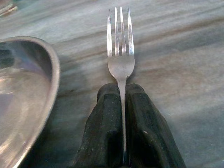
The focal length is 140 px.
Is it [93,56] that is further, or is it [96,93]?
[93,56]

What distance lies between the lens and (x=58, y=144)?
0.088 metres

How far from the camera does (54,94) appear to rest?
0.255 feet

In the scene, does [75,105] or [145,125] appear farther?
[75,105]

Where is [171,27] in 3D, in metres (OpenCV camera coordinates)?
(0.056, -0.051, 0.132)

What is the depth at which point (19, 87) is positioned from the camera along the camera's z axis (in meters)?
0.127

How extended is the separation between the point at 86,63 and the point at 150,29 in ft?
0.226

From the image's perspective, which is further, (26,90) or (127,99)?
(26,90)

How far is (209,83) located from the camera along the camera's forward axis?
3.71 inches

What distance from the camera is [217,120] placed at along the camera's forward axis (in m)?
0.079

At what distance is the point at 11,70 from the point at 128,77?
11.2cm

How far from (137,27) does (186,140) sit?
0.109 meters

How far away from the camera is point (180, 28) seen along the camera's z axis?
0.129 metres

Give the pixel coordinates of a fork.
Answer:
[121,65]

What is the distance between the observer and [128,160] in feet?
0.235

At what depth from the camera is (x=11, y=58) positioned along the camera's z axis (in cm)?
12.9

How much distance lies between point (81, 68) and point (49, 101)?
5.7 centimetres

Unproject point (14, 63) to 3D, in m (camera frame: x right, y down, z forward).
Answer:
(-0.091, -0.017, 0.132)
